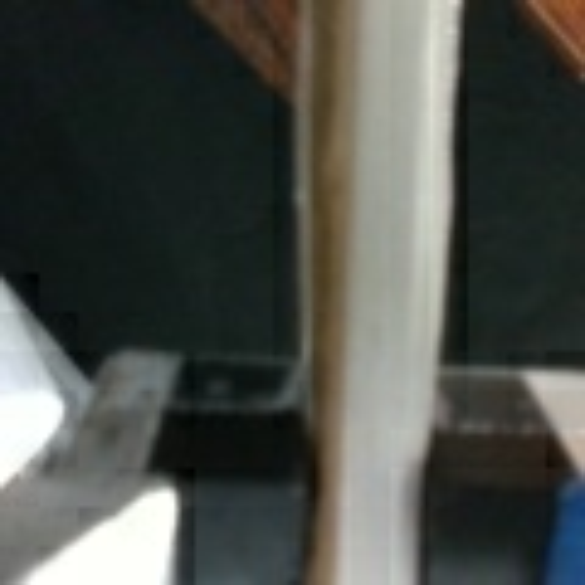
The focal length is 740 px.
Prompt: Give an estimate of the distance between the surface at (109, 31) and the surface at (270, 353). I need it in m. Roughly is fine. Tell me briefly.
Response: The distance is about 0.25 metres.

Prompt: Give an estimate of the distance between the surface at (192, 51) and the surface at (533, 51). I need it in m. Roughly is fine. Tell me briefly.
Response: The distance is about 0.23 metres.

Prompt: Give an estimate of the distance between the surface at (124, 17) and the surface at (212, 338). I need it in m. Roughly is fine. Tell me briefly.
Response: The distance is about 0.23 metres.

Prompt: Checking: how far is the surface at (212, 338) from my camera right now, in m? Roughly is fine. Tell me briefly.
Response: Roughly 0.55 metres.

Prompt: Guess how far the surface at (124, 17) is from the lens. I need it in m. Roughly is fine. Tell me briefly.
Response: 0.52 metres or so.

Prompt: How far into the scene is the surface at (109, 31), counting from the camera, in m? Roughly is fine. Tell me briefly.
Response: 0.52 metres or so.

